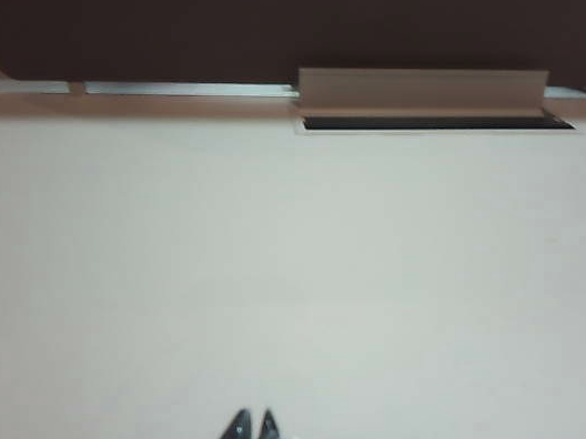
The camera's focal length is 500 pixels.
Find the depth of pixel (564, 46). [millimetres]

~755 millimetres.

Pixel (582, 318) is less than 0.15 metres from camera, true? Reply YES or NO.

NO.

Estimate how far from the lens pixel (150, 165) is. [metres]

~0.547 metres.

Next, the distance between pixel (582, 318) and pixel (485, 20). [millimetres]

~521 millimetres.

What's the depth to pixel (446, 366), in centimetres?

~30.8 centimetres.

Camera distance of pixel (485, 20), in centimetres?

~72.4 centimetres.

